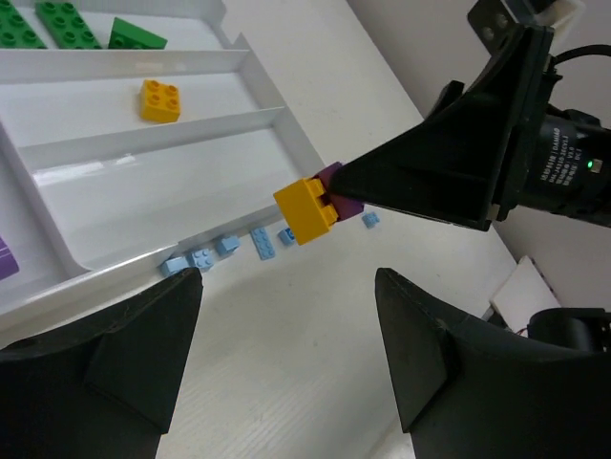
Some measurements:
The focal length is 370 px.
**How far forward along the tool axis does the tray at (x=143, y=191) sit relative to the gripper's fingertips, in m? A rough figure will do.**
The tray at (x=143, y=191) is 0.15m ahead.

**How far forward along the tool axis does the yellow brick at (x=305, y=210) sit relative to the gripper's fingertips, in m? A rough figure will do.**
The yellow brick at (x=305, y=210) is 0.05m ahead.

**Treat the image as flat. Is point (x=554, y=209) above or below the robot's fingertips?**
In the image, point (x=554, y=209) is above the robot's fingertips.

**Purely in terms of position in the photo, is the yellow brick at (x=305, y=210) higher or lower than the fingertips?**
In the photo, the yellow brick at (x=305, y=210) appears higher than the fingertips.

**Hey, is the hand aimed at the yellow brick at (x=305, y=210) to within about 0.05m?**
yes

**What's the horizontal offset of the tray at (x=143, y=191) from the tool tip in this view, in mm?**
Maybe 133mm left.

